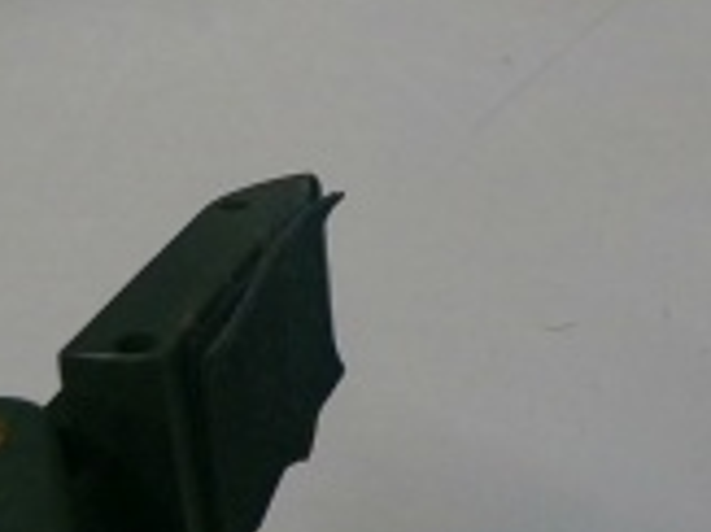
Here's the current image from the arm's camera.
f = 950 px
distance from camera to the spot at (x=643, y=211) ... 21 cm
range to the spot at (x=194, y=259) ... 9 cm
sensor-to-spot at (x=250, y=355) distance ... 8 cm
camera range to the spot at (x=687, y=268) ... 19 cm
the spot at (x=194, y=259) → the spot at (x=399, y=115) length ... 18 cm
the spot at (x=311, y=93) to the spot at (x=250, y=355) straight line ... 20 cm
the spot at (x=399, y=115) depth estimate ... 26 cm
